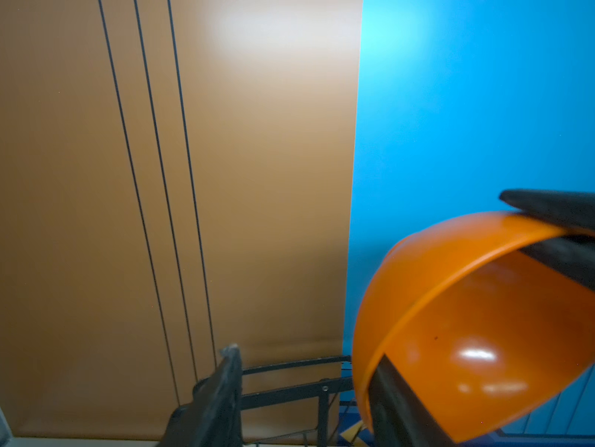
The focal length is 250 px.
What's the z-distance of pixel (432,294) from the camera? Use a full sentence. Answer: Pixel (432,294) is at a depth of 68 millimetres.
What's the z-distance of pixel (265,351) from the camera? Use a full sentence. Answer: Pixel (265,351) is at a depth of 399 millimetres.
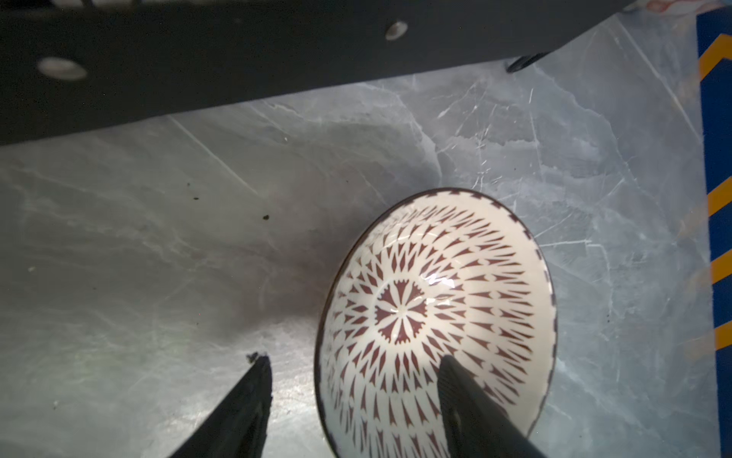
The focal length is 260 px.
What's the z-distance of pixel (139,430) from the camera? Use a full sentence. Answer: Pixel (139,430) is at a depth of 114 millimetres.
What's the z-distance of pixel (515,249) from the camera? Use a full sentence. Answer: Pixel (515,249) is at a depth of 119 millimetres.
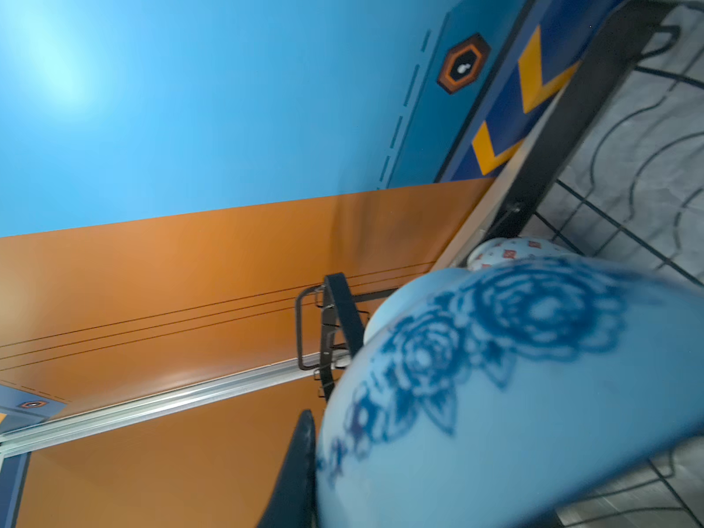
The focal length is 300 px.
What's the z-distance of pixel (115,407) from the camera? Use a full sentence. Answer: Pixel (115,407) is at a depth of 691 millimetres.
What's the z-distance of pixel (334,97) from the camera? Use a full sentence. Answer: Pixel (334,97) is at a depth of 250 millimetres.
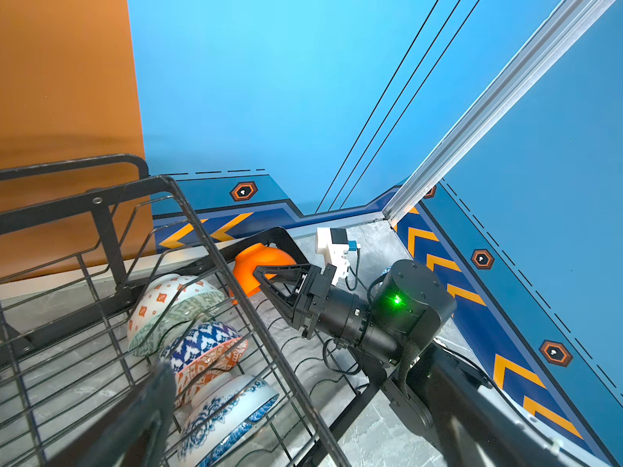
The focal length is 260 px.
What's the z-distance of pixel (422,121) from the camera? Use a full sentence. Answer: Pixel (422,121) is at a depth of 502 millimetres.
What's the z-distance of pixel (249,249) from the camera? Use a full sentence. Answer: Pixel (249,249) is at a depth of 380 millimetres.
